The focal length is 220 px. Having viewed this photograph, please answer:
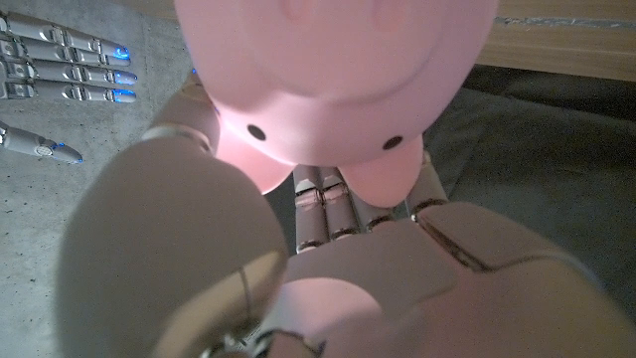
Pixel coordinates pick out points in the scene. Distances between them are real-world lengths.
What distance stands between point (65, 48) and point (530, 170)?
0.775 m

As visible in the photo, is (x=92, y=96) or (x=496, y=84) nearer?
(x=92, y=96)

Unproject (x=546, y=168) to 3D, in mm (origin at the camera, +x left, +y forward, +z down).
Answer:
(-464, 441, -30)

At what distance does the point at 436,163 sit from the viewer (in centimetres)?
54.1

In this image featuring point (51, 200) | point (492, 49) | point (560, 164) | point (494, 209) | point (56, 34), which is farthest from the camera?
point (51, 200)

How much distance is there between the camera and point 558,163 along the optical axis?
0.430m

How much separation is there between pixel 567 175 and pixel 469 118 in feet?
0.647

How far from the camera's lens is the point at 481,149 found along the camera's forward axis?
0.490 m

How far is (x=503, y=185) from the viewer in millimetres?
481

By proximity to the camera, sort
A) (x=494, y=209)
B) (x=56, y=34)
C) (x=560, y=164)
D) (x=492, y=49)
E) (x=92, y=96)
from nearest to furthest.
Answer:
(x=56, y=34)
(x=92, y=96)
(x=492, y=49)
(x=560, y=164)
(x=494, y=209)

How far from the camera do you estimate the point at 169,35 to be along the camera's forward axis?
76.0 centimetres

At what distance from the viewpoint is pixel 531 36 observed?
0.879 feet

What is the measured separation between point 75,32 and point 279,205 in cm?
67.2

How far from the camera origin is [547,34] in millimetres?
253

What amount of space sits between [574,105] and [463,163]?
19.1 centimetres

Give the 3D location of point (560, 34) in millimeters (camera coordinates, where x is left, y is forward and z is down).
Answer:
(-276, 247, -154)

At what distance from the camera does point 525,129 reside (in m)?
0.447

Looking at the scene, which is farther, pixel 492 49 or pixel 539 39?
pixel 492 49

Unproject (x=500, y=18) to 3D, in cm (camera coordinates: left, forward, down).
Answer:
(-20.0, 23.6, -16.3)

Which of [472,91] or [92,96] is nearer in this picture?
[92,96]

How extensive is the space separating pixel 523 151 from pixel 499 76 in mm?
150

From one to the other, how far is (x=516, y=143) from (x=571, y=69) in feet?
0.439

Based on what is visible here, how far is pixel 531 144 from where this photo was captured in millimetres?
446
